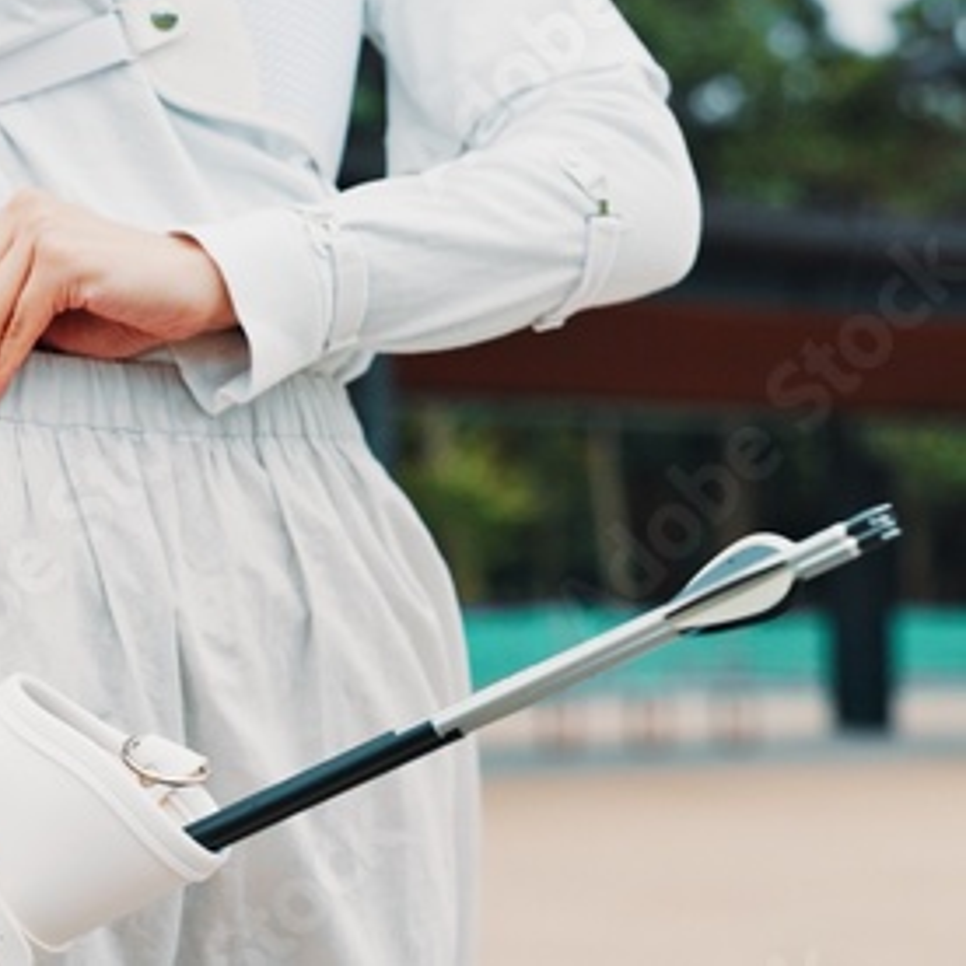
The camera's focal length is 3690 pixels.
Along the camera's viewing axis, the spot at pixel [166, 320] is 1.674 metres out.
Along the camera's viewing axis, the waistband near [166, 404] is 1.725 metres out.
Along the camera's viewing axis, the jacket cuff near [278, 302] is 1.691 metres out.
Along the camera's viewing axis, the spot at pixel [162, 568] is 1.688 metres out.
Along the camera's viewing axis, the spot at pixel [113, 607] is 1.673 metres out.
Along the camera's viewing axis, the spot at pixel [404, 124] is 1.928 metres out.
